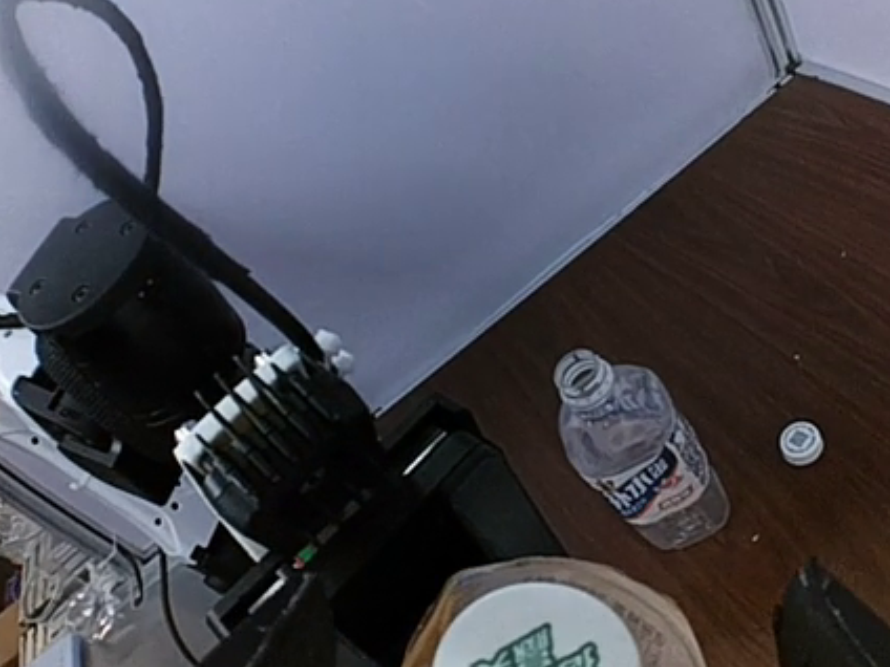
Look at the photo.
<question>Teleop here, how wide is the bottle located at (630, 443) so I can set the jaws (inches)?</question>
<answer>Probably around 2.6 inches.</answer>
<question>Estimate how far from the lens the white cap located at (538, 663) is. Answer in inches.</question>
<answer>3.2 inches, roughly.</answer>
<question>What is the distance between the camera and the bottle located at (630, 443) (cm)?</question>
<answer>Maybe 38.1 centimeters.</answer>
